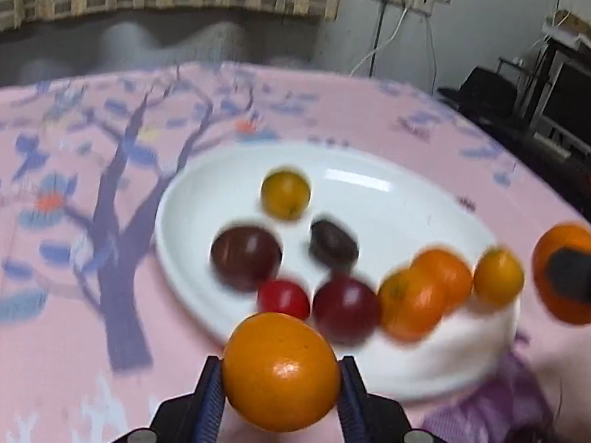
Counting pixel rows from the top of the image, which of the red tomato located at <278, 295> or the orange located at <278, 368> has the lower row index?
the red tomato
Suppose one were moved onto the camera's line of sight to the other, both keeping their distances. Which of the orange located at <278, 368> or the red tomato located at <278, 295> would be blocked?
the red tomato
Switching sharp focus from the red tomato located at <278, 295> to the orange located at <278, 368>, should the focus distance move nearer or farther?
nearer
